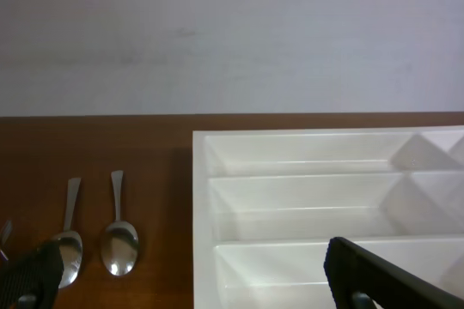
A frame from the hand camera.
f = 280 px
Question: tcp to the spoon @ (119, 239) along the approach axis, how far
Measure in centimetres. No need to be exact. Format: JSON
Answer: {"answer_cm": 16}

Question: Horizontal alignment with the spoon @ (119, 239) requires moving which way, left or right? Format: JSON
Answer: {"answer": "left"}

